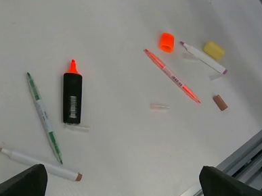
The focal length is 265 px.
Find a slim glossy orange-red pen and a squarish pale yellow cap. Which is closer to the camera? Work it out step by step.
Slim glossy orange-red pen: pixel (172, 76), depth ≈ 46.7 cm
Squarish pale yellow cap: pixel (214, 49), depth ≈ 51.6 cm
Compare the depths: 46.7 < 51.6
Closer: slim glossy orange-red pen
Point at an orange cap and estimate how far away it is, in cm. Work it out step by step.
Location: (166, 41)
Endpoints: (166, 32), (166, 52)
Apparent size = 52 − 32 = 20 px
Physical size ≈ 3.6 cm
Distance from the camera = focal length × physical size / apparent size = 265 × 3.6 / 20 = 47.7 cm
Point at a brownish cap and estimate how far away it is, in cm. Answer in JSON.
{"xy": [220, 102], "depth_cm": 49.4}
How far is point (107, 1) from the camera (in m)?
0.46
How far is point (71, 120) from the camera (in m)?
0.36
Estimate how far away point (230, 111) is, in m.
0.51
